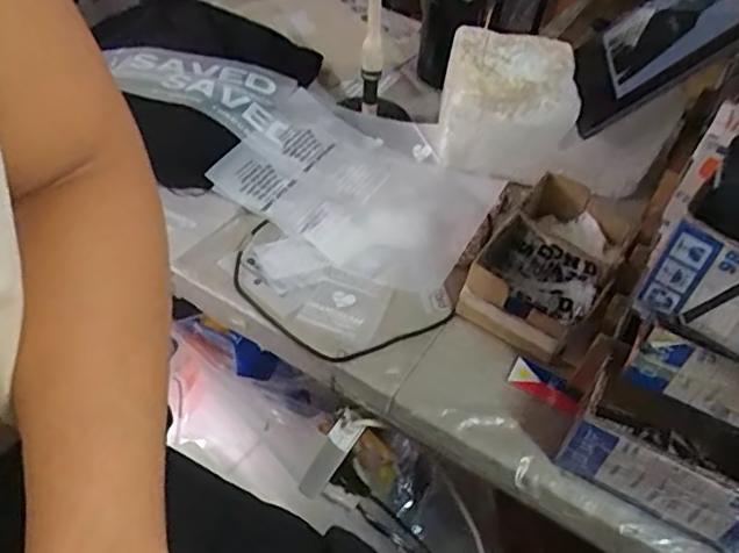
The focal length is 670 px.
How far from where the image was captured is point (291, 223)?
0.714 meters

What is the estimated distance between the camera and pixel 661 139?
0.699 m

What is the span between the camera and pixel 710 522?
1.584 feet

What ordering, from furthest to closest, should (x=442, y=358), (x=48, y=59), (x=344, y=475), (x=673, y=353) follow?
(x=344, y=475), (x=442, y=358), (x=673, y=353), (x=48, y=59)

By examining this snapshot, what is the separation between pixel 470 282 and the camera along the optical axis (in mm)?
614

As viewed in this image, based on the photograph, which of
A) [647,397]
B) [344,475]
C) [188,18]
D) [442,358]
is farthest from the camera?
[188,18]

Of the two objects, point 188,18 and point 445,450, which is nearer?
point 445,450

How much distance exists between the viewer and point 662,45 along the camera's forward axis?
28.32 inches

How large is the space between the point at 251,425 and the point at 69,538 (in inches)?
20.76

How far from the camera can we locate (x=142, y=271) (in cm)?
32.6

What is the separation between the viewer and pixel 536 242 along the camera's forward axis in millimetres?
656

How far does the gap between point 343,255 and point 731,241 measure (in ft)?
1.285

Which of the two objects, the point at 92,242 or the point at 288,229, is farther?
the point at 288,229

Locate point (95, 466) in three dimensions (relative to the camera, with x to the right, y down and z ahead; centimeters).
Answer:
(-11.5, 8.0, 28.0)

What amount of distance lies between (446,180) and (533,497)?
37.1cm

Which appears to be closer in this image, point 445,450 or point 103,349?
point 103,349

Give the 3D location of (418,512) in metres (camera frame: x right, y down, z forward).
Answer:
(0.058, 0.279, 0.789)

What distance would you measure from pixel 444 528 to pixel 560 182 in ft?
1.387

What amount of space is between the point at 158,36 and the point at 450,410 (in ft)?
1.979

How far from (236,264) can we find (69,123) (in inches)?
14.25

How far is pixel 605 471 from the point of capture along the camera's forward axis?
511 millimetres

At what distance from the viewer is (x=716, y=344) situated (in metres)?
0.421

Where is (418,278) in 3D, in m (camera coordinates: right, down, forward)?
(0.049, 0.002, 0.667)
